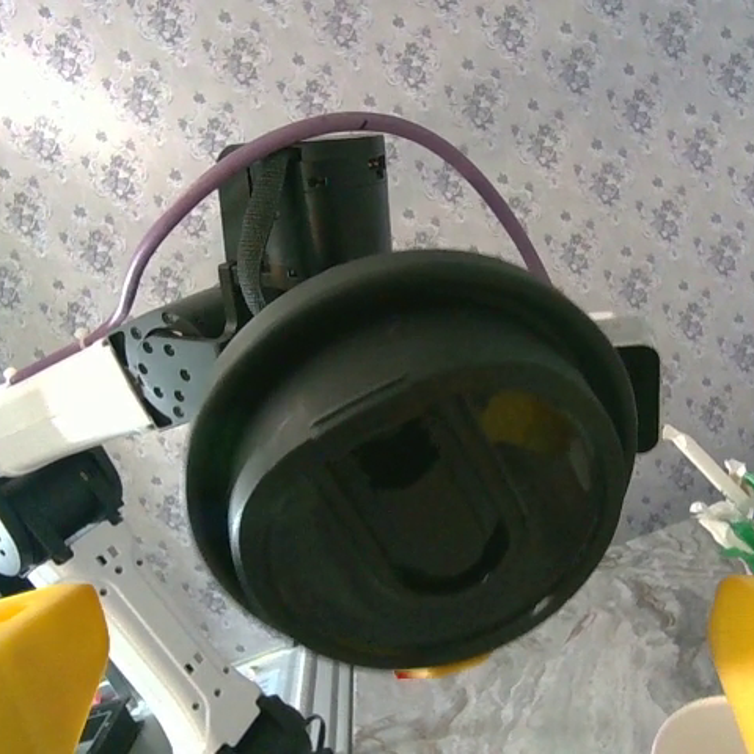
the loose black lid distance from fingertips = 2 cm
